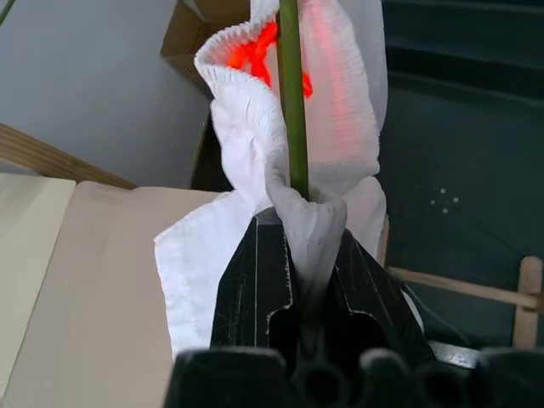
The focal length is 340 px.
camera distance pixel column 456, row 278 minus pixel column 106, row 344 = 60.3 centimeters
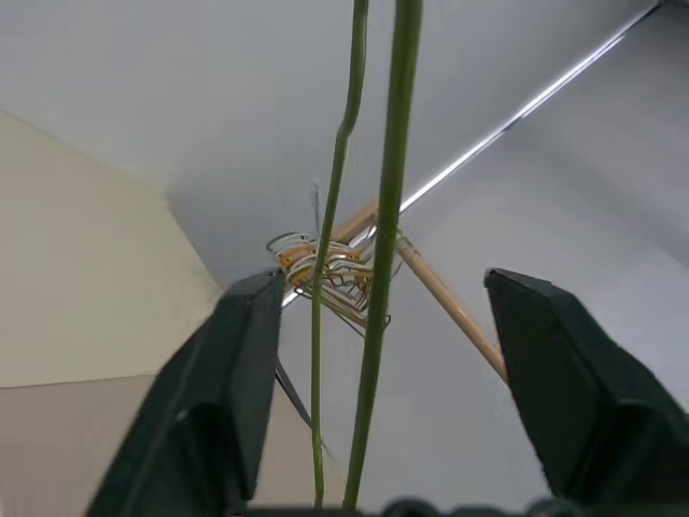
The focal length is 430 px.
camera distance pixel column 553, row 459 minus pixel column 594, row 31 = -102.2 centimeters
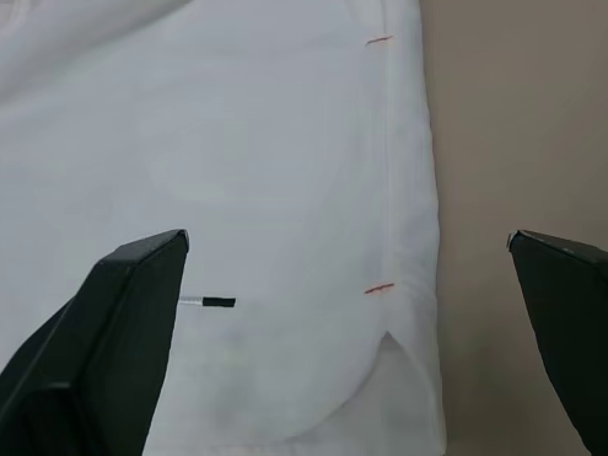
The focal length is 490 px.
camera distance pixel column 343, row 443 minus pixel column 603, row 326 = 5.9 centimeters
